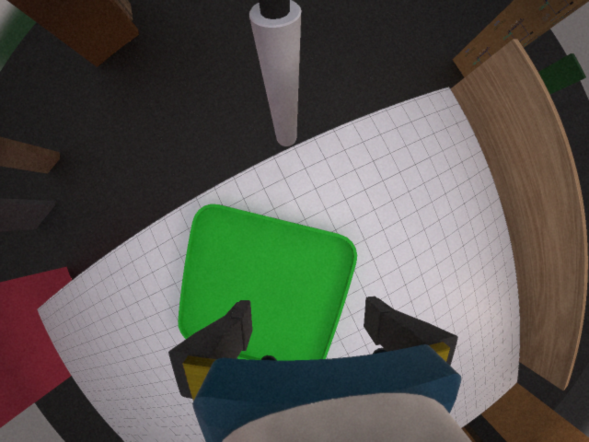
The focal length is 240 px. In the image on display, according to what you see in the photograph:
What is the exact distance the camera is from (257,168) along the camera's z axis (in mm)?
314

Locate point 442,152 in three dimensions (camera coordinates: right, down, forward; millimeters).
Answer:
(236, -109, 314)

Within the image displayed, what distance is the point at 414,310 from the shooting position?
0.319m

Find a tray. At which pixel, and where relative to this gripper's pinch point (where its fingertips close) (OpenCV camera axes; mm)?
(269, 274), offset (-43, 19, 186)

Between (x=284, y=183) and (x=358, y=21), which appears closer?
(x=284, y=183)

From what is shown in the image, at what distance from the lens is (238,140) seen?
1003mm

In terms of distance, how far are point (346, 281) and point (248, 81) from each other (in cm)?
106.8

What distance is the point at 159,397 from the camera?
1.056 ft

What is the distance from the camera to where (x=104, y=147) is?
3.279 feet

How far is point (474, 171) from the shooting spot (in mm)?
315

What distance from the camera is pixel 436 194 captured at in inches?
12.41

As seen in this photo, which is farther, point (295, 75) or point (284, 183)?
point (295, 75)

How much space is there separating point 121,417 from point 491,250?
2.971ft

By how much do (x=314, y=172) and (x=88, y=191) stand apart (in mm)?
1419

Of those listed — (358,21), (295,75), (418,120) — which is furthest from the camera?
(358,21)

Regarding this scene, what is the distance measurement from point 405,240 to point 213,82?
114.4cm

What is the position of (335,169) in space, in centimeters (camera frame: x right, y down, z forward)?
(5.6, -7.0, 31.4)

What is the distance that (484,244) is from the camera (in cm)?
31.7
